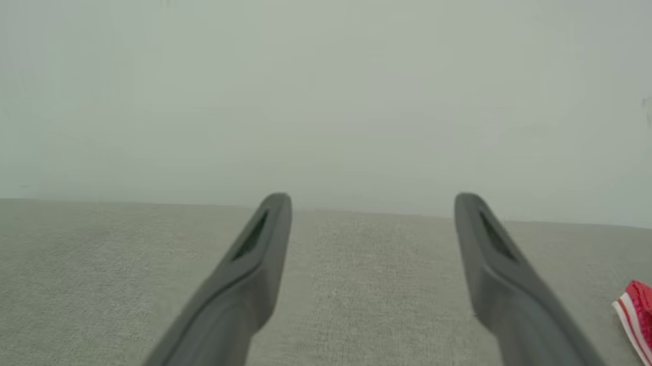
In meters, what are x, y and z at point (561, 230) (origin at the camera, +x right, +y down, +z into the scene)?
(0.268, 0.054, 0.448)

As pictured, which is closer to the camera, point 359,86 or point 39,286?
point 39,286

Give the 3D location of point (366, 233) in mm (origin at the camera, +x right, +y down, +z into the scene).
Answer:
(44, 54, 448)

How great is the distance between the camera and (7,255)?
45.2cm

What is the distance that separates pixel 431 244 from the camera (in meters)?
0.421

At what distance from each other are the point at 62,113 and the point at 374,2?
575mm

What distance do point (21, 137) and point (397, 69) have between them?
701 mm

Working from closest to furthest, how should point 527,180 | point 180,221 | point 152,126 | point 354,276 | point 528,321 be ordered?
point 528,321 < point 354,276 < point 180,221 < point 527,180 < point 152,126

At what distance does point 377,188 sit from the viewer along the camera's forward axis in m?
0.675

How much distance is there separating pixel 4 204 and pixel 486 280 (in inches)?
28.36

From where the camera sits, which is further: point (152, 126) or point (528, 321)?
point (152, 126)

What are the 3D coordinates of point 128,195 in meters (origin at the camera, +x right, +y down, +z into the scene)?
(-0.360, 0.022, 0.794)

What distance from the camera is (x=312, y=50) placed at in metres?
0.619

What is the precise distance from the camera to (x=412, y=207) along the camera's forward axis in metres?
0.674

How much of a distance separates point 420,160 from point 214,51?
359 millimetres

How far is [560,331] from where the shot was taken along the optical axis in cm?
6.7

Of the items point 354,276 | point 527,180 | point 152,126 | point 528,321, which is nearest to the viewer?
point 528,321

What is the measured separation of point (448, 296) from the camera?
33.7 cm

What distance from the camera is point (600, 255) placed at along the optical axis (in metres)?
0.389

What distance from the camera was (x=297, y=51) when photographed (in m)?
0.624

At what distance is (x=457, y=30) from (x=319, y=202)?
34.4 centimetres

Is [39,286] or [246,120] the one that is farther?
[246,120]

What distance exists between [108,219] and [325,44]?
371 mm
